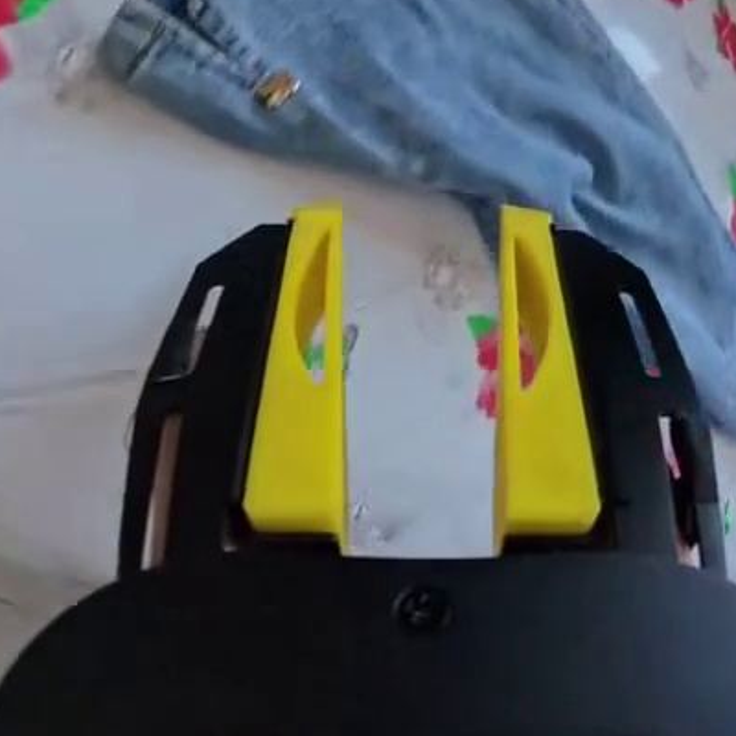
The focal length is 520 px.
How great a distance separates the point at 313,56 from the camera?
207 millimetres

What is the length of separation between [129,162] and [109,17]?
0.209ft

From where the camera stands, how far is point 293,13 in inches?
7.85

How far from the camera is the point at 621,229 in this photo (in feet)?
1.00

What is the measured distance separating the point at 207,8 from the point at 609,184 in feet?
0.85

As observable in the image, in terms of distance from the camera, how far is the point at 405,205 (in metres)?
0.25

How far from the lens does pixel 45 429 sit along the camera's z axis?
188mm

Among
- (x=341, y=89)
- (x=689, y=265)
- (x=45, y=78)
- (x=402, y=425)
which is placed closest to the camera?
(x=45, y=78)

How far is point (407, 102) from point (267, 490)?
0.21m

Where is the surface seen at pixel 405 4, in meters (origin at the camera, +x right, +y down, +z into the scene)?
(0.016, -0.184, 0.222)

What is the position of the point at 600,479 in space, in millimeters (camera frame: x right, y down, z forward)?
(32, 17, 71)

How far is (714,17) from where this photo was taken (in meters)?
0.38

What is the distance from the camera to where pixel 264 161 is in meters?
0.21

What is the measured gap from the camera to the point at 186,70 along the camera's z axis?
179mm

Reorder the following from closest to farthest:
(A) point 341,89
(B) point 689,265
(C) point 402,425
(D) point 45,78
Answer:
(D) point 45,78 < (A) point 341,89 < (C) point 402,425 < (B) point 689,265

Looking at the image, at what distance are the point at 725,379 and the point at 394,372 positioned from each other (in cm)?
31.2

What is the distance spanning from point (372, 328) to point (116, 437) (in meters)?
0.12

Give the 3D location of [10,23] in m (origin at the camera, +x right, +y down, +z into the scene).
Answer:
(-0.152, -0.123, 0.151)

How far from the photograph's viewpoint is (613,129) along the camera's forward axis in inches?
11.06

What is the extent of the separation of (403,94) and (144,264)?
142 millimetres

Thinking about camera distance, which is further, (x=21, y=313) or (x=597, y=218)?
(x=597, y=218)

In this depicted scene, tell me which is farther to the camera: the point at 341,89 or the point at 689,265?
the point at 689,265

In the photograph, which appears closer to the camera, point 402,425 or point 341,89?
point 341,89
